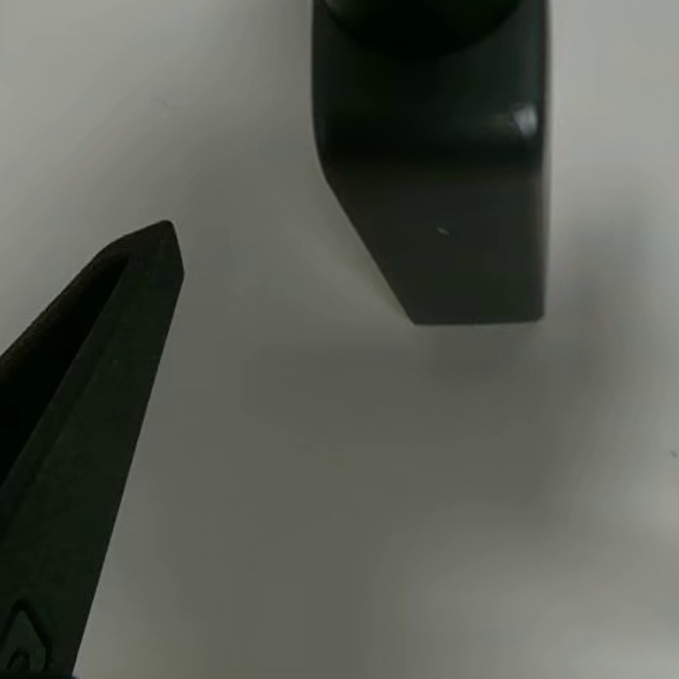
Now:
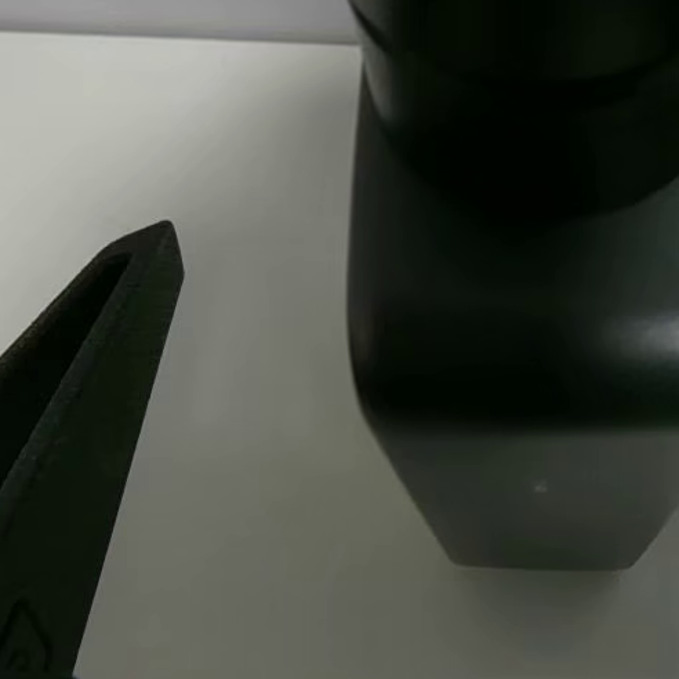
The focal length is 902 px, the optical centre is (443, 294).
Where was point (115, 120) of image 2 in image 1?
[127, 11]
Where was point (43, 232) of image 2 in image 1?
[79, 104]
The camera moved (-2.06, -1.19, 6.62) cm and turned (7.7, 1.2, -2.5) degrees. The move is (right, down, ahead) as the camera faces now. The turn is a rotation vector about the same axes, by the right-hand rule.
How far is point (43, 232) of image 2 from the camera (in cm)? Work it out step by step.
In image 1: (79, 104)
Lens distortion: small
Corrected for the turn = (79, 104) rotated by (-7.7, -1.2, 2.5) degrees = (70, 211)
Shift in x = 70 - 43 = 27 px
Pixels from centre = 70 - 443 = -373 px
Depth = (focal length * move right - pixels from centre * move ahead) / shift = (902 * (-2.06) - (-373) * 6.62) / 27 = (-1858.12 - (-2469.26)) / 27 = 611.14 / 27 = 22.6 cm
